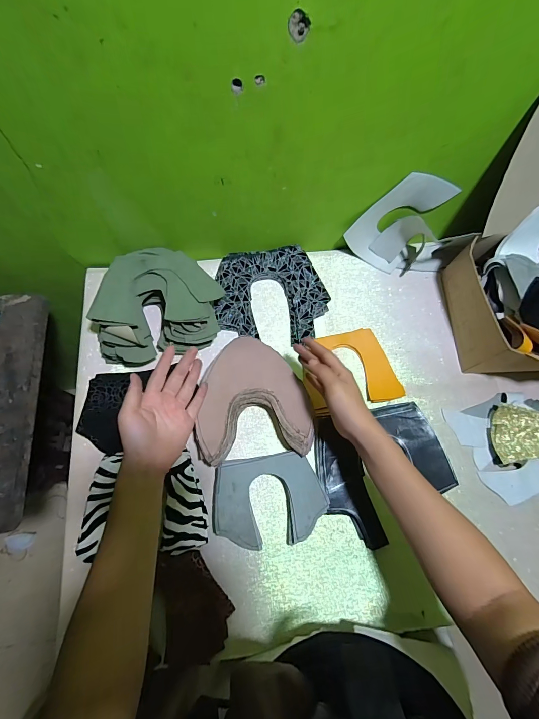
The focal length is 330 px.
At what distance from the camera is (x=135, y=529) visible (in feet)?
1.095

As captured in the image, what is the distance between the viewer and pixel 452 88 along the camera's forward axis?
0.381 metres

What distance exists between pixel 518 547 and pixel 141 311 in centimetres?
65.2

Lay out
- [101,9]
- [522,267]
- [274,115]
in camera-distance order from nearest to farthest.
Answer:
1. [101,9]
2. [274,115]
3. [522,267]

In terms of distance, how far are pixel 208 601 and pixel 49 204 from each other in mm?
586

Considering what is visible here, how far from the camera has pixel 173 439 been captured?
39.1cm

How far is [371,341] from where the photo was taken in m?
0.563

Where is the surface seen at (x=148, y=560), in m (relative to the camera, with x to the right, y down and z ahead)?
(-0.122, 0.203, 0.334)

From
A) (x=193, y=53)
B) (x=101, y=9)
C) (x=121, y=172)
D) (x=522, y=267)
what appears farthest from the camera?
(x=522, y=267)

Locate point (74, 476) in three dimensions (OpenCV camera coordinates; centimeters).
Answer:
(-28.5, 17.0, 48.3)

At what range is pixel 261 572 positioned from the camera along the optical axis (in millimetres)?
458

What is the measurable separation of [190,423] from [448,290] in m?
0.486

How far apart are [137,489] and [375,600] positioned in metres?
0.355

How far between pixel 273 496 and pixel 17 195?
1.819 feet

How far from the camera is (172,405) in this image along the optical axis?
1.336 feet

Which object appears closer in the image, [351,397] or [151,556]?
[151,556]

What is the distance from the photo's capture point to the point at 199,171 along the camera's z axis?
1.472 ft

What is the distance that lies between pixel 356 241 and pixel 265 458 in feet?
1.327

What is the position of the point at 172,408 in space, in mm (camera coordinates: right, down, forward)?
(-119, 60, 406)

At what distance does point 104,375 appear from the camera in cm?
52.3

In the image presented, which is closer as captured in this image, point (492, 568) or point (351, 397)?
point (492, 568)

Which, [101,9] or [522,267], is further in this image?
[522,267]

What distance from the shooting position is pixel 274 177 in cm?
46.4
